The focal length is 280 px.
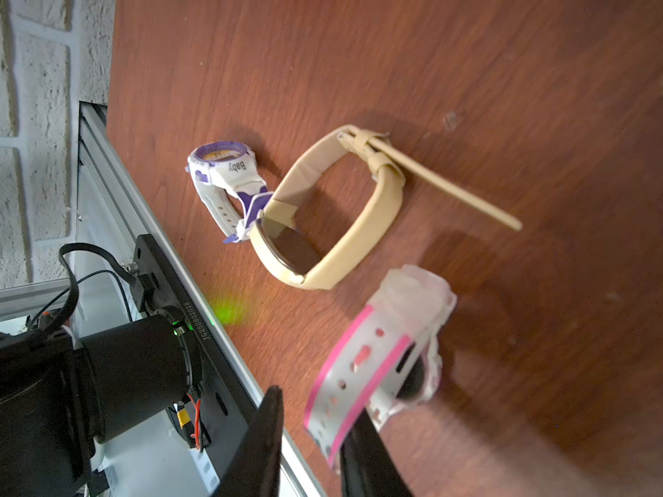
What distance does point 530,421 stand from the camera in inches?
3.53

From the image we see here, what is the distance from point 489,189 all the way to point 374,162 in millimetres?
36

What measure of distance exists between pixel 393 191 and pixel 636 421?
0.274ft

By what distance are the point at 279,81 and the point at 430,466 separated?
162mm

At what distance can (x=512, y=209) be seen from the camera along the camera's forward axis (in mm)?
85

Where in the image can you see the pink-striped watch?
(362,361)

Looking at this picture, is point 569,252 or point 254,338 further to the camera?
point 254,338

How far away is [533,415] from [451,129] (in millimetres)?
85

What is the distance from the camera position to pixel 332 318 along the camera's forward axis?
0.129 m

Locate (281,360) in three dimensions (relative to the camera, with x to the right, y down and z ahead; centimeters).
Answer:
(-2.8, 5.6, 15.1)

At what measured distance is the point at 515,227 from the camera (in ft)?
0.278

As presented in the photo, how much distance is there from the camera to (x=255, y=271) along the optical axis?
0.512 ft

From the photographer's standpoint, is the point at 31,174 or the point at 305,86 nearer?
the point at 305,86

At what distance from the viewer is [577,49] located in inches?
2.86

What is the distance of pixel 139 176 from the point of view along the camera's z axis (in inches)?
9.13

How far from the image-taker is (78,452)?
140 millimetres

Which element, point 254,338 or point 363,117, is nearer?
point 363,117

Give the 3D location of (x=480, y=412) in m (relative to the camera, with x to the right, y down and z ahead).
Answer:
(0.049, 0.051, 0.097)

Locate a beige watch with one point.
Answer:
[286,251]
